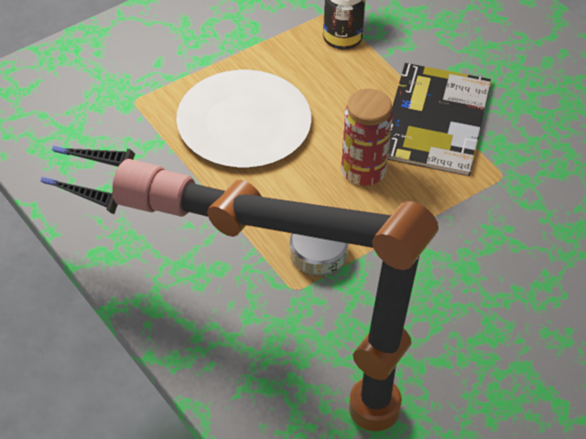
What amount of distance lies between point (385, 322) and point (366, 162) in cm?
44.7

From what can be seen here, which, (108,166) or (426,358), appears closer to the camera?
(426,358)

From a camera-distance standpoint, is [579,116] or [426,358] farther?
[579,116]

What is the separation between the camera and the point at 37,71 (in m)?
2.118

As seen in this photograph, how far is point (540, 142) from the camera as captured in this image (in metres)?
2.041

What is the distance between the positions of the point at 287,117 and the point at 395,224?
67.9 centimetres

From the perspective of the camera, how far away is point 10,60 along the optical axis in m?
2.133

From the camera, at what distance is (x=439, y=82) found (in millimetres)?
2106

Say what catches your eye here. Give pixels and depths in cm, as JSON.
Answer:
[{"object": "book", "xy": [437, 118], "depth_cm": 205.5}, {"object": "plate", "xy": [244, 118], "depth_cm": 205.5}]

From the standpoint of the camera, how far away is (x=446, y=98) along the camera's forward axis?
2.084 metres

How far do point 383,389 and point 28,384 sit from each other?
1145 mm

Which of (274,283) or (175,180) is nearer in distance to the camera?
(175,180)

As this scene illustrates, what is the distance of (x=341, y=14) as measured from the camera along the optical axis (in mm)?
2098

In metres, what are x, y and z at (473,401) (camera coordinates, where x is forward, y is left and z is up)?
(1.736, -0.242, -0.244)

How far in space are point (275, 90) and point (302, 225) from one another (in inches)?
22.74

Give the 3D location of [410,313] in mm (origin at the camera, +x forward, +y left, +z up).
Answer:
(1825, -166, -132)

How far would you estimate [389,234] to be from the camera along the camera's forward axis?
139.5cm

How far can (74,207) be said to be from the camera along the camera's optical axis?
1.937 meters
